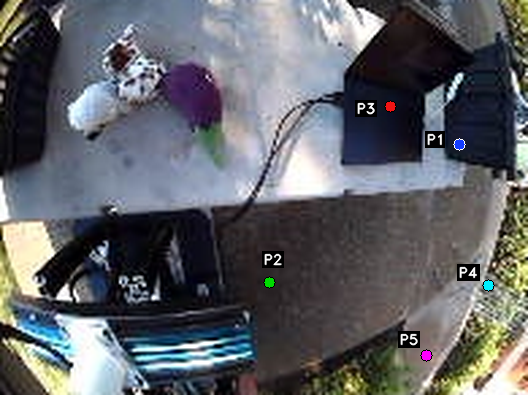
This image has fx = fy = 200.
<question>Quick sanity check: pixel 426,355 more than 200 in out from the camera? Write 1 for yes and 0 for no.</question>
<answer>0</answer>
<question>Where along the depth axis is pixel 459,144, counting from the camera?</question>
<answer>By my estimate, pixel 459,144 is 20.3 in from the camera.</answer>
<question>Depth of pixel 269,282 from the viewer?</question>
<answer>The photo places pixel 269,282 at a depth of 42.5 in.</answer>
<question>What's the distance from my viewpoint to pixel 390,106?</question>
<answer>Looking through the camera, pixel 390,106 is about 19.3 in away.</answer>
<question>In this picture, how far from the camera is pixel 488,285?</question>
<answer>The distance between the camera and pixel 488,285 comes out to 76.2 in.</answer>
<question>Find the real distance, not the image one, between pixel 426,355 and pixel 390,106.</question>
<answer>The distance of pixel 426,355 from pixel 390,106 is about 143.9 in.</answer>
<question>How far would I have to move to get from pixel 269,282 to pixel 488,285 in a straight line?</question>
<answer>Pixel 269,282 and pixel 488,285 sit about 158.2 in from each other.</answer>
